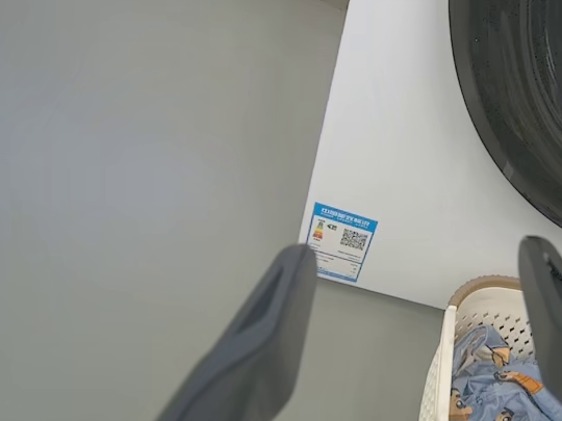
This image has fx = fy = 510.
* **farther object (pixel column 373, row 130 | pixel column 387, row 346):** pixel column 387, row 346
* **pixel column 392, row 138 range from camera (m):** 0.42
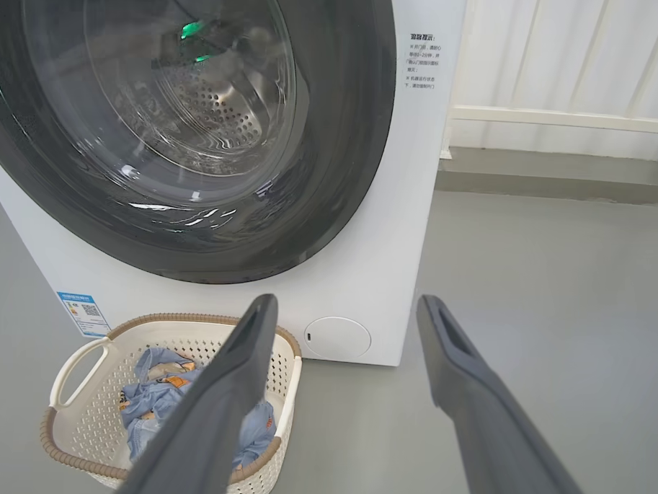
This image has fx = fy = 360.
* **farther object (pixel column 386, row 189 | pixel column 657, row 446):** pixel column 657, row 446
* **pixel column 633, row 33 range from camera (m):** 0.96
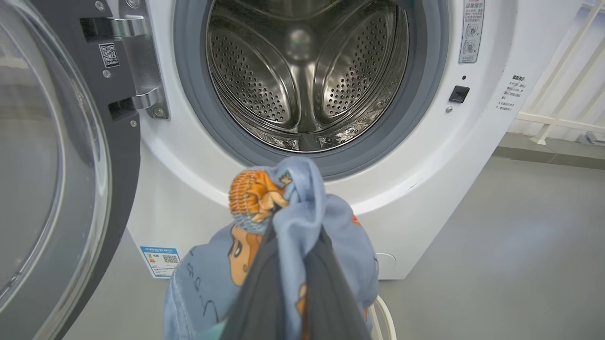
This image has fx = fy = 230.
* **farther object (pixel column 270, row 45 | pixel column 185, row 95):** pixel column 270, row 45
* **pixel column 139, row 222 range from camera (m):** 0.38
